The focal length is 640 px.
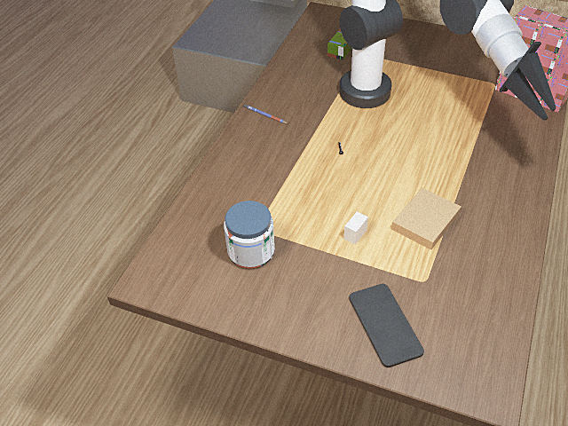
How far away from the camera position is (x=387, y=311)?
1.108m

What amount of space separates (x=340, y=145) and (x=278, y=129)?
0.153 meters

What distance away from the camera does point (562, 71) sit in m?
1.405

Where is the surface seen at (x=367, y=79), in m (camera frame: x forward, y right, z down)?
(1.465, 0.191, -0.305)

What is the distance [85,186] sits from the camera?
89.13 inches

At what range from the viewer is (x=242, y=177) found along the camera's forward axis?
4.436 feet

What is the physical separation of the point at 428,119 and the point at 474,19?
12.64 inches

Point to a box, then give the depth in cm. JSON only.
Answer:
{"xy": [426, 218], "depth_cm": 123.0}

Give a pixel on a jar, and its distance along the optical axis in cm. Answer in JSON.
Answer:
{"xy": [249, 234], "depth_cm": 111.8}

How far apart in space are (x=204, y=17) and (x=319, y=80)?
44.16 inches

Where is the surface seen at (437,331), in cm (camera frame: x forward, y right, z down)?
(108.8, 26.1, 20.1)

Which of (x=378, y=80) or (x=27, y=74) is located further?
(x=27, y=74)

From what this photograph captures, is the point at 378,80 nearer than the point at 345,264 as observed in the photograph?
No

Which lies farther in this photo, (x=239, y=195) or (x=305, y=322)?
(x=239, y=195)

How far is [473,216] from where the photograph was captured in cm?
126.2

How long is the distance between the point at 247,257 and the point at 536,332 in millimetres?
1058

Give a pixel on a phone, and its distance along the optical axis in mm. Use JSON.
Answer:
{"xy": [386, 325], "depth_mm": 1090}

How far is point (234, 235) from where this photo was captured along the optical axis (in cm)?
112.9

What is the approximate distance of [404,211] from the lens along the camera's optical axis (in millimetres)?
1244

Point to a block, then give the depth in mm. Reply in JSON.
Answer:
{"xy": [356, 227], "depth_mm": 1199}

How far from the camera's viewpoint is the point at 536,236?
4.018 ft
